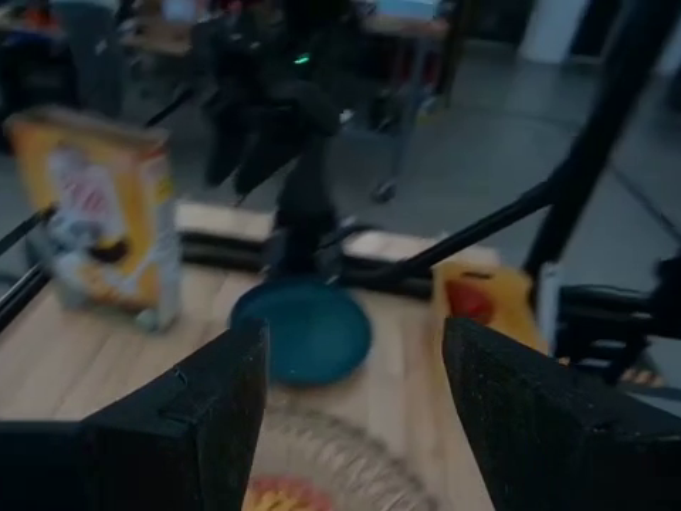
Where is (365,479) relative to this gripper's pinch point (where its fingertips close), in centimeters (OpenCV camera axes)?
(2.0, 21.6, 37.3)

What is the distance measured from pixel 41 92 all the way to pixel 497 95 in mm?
4358

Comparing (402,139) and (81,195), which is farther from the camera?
(402,139)

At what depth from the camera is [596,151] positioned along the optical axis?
0.589 m

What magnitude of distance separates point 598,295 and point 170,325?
699 millimetres

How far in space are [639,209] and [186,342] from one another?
3.474 metres

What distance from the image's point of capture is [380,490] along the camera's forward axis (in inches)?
18.70

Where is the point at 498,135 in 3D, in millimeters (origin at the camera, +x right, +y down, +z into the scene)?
(1380, -1049, 4070)

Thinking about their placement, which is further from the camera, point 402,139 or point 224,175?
point 402,139

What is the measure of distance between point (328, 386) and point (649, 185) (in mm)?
3910

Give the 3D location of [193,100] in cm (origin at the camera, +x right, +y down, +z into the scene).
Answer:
(-119.8, -126.5, 369.6)

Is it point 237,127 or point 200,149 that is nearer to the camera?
point 237,127

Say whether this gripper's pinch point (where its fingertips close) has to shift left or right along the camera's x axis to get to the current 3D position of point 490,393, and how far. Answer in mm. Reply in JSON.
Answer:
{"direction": "right", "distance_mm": 21}

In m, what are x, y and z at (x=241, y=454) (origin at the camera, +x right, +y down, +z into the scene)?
(-0.018, 0.036, 0.081)

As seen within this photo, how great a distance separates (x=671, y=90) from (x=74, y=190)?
629.5 cm

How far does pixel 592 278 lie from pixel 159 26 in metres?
2.797

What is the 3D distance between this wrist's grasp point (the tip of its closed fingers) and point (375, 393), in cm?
50.0

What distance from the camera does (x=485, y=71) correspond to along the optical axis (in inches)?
220.63

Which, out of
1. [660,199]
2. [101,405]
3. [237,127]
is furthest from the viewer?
[660,199]

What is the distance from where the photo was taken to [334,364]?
598 millimetres

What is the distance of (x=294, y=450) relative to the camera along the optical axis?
496 millimetres

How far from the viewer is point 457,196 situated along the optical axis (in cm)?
298.8

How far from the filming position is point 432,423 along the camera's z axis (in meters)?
0.559

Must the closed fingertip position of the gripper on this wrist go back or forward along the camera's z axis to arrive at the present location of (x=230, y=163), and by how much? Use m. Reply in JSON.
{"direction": "forward", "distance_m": 0.340}

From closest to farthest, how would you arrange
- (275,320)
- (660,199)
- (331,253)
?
(275,320) < (331,253) < (660,199)

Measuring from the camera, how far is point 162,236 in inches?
20.91

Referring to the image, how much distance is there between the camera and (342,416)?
54.7 cm
